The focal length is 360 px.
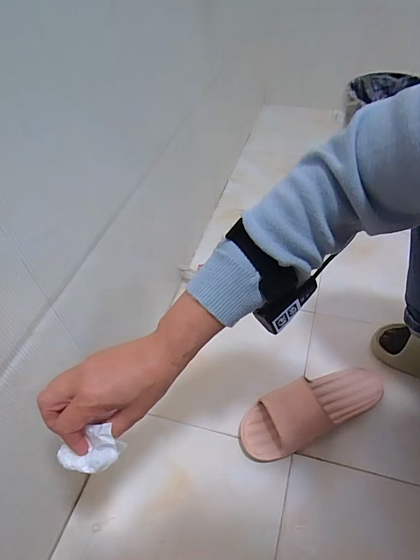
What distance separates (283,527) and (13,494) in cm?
37.8

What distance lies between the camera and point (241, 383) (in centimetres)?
67.1

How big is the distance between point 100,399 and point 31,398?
151 millimetres

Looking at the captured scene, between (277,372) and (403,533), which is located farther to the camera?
(277,372)

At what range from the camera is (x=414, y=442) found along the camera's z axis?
1.770 feet

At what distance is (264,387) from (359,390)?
17.4 cm

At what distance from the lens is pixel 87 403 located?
298mm

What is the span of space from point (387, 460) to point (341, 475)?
81 mm

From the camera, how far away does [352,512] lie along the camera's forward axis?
475 mm

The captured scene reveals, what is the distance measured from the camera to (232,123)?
1099 mm

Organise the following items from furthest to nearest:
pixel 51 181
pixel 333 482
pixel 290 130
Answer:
pixel 290 130 → pixel 51 181 → pixel 333 482

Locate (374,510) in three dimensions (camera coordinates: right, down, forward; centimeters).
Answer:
(24.5, 34.5, 47.6)

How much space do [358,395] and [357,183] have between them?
0.435m

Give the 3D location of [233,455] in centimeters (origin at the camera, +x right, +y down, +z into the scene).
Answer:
(3.8, 28.8, 54.3)

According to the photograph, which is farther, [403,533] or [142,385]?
[403,533]

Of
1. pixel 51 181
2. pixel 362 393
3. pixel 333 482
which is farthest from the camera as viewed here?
pixel 51 181

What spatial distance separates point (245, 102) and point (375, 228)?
2.636 feet

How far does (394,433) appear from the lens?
551 millimetres

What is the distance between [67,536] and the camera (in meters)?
0.475

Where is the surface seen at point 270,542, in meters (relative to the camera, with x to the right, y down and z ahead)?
(0.086, 0.373, 0.453)

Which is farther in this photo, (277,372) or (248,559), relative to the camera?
(277,372)

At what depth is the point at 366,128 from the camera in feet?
0.935

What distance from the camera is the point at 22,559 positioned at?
17.36 inches
